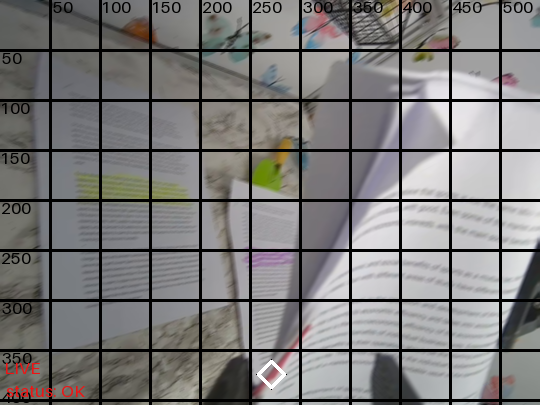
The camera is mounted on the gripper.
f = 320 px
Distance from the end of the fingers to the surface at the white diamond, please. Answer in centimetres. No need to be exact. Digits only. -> 2
